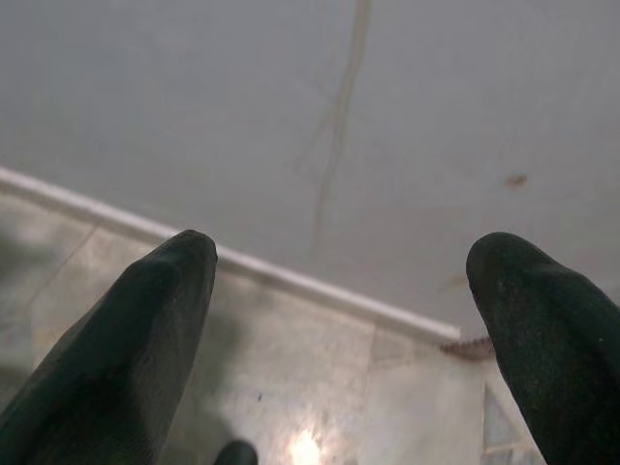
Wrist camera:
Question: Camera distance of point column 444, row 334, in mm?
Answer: Maybe 642 mm.

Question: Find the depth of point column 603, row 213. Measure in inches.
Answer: Roughly 10.7 in.

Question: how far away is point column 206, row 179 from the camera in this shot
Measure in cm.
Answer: I'd say 43.3 cm.

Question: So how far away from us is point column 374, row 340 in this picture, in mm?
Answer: About 713 mm.

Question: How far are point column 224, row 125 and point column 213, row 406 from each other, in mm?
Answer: My estimate is 509 mm.

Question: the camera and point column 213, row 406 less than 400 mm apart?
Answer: No

